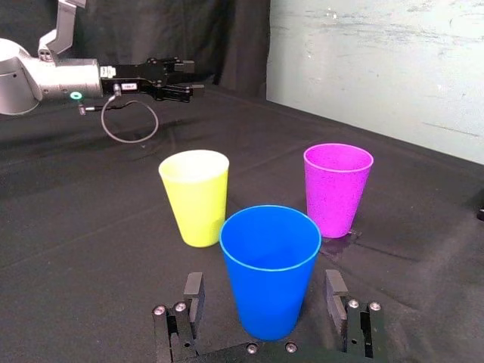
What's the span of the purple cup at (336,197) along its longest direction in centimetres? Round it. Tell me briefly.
Looks like 10 cm.
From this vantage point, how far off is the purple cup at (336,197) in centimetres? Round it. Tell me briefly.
27 cm from the camera.
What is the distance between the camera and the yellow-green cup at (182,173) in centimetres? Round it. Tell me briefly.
Depth: 30 cm.
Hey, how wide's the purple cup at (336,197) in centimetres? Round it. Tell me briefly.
About 5 cm.
